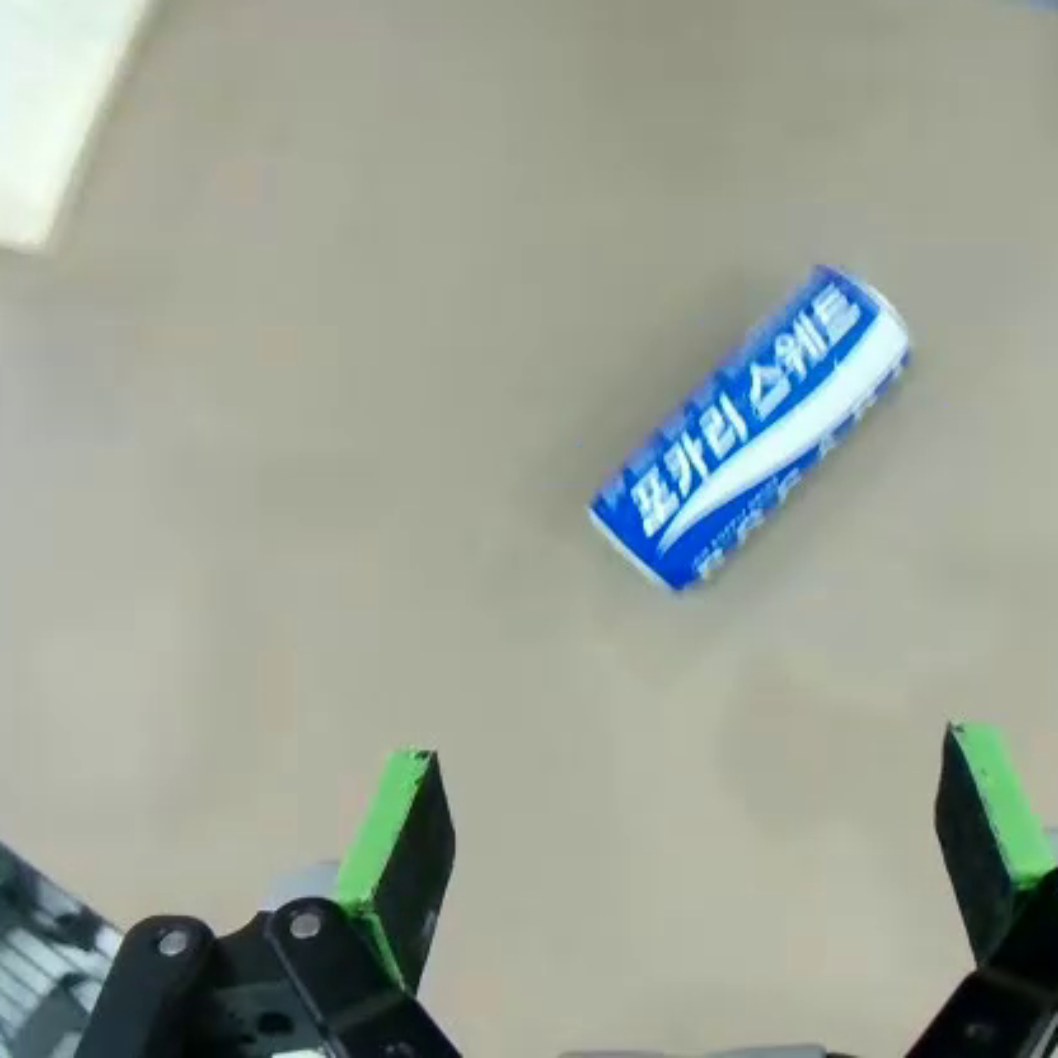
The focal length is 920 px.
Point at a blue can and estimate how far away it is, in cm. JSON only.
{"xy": [728, 459], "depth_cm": 32.5}
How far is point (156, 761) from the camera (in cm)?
41.2
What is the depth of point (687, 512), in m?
0.326
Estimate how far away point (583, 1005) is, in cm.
35.7
